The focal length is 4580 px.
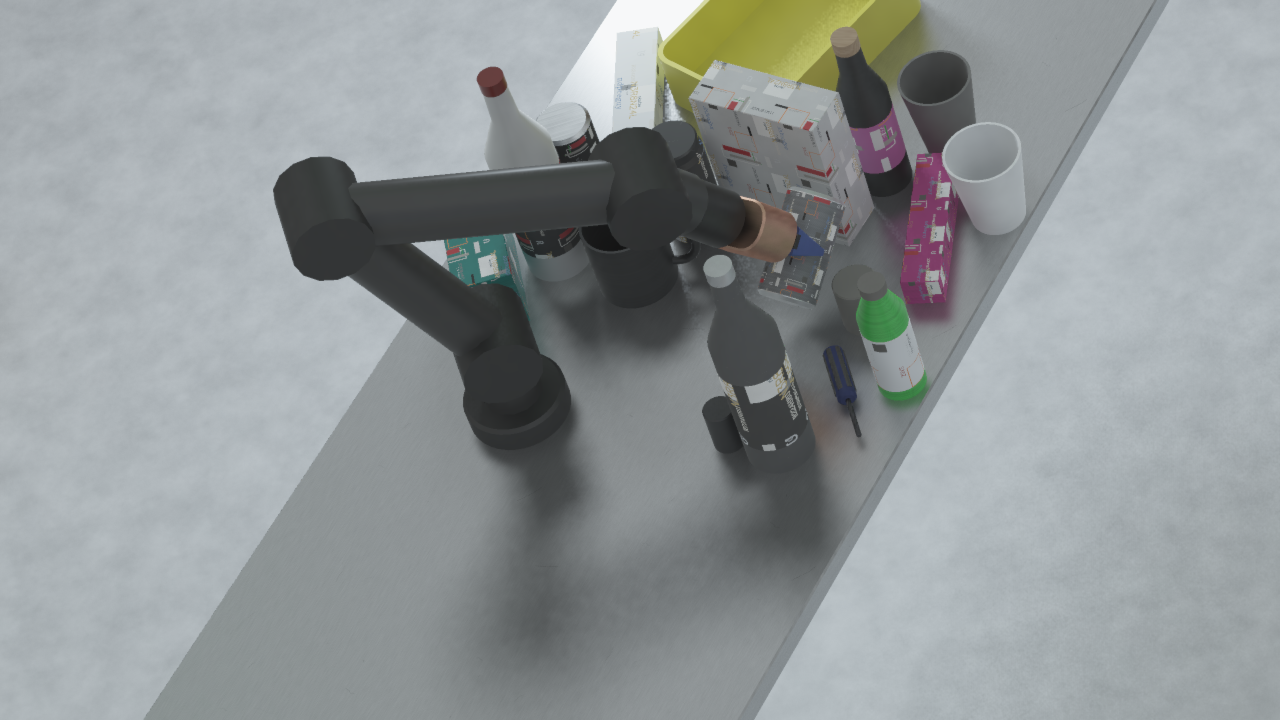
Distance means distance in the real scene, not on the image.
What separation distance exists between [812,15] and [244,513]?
1.317m

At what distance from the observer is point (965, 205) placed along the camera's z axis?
197.08 inches

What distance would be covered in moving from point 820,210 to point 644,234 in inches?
10.36

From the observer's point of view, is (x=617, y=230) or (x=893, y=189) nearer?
(x=617, y=230)

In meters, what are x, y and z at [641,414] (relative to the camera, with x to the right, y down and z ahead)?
(0.002, 0.059, 4.989)

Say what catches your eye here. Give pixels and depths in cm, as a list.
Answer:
- cylinder (721, 425): 488.5 cm
- bottle (870, 118): 500.8 cm

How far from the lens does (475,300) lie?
488.0cm

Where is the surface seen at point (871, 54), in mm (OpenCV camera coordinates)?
(265, -349, 5234)

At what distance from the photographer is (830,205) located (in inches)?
194.58

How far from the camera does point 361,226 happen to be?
15.427 ft

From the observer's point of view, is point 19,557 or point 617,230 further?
point 19,557

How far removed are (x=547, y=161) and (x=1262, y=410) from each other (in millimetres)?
1298

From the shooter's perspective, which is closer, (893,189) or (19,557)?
(893,189)

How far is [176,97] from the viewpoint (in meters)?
6.762

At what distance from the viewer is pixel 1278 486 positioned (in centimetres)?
582.0

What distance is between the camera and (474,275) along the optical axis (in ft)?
16.619

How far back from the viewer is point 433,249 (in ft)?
21.129

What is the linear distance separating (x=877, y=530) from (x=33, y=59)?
1691 mm
